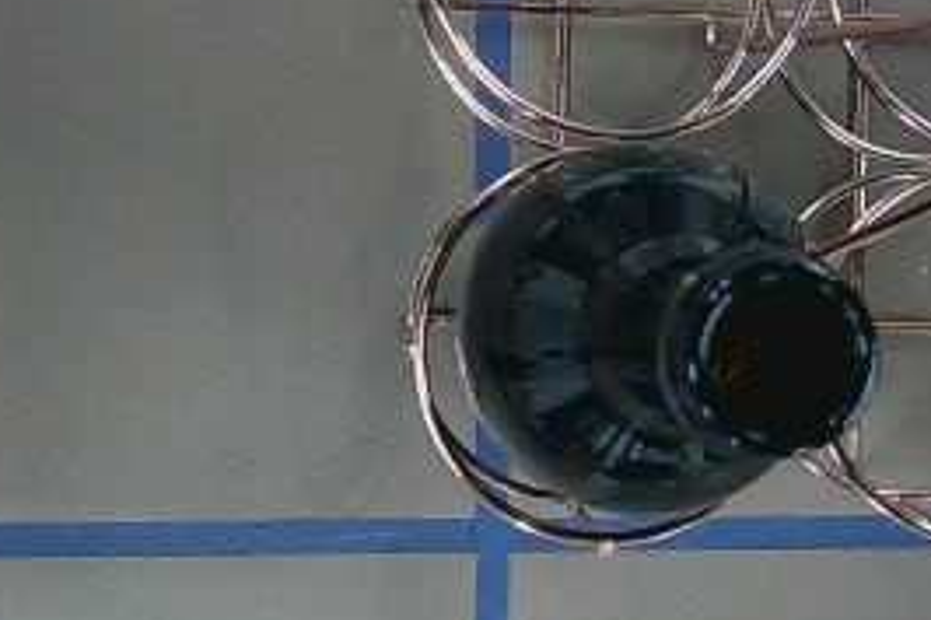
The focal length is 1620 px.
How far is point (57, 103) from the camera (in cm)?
44.2
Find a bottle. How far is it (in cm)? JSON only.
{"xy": [659, 341], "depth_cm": 22.6}
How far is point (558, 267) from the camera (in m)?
0.29
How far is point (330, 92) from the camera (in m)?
0.45
